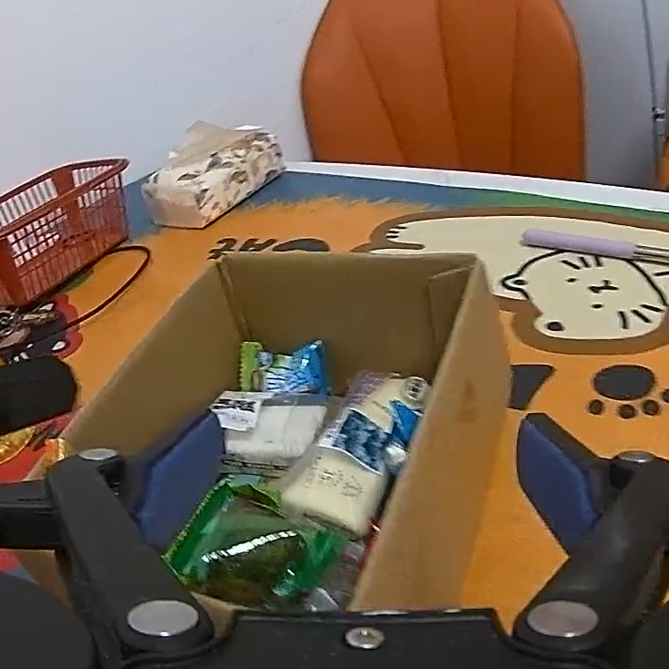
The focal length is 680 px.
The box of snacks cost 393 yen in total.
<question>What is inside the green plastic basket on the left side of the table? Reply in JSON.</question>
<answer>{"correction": "The plastic basket on the left is red, not green.", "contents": "none clearly visible"}</answer>
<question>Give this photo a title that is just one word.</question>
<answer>Snacks</answer>
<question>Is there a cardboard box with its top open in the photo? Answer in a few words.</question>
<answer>Yes, there is.</answer>
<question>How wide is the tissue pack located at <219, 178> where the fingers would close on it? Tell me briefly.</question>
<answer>Close to 9.2 centimeters.</answer>
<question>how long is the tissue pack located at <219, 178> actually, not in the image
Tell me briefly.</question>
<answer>15.8 centimeters.</answer>
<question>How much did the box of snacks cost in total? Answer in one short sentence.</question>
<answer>The box of snacks cost 393 yen.</answer>
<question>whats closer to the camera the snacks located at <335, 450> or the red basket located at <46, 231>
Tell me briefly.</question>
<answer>The snacks is the nearer one.</answer>
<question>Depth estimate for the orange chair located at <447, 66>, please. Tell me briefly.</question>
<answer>Depth: 114.8 centimeters.</answer>
